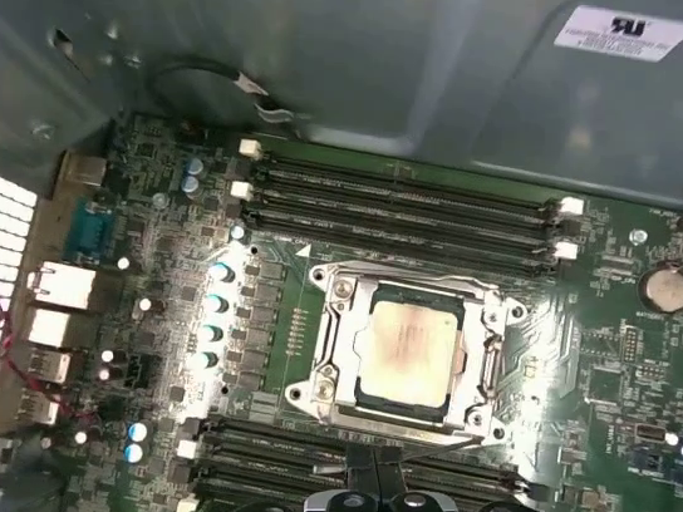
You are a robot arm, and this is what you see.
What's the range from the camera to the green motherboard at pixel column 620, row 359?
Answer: 22.8 cm
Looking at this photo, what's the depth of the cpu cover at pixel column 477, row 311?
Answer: 22.5 cm
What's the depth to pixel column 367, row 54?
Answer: 17.0 cm
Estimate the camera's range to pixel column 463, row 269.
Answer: 23.4 cm
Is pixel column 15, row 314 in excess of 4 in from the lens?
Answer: yep
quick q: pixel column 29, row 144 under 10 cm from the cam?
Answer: nope
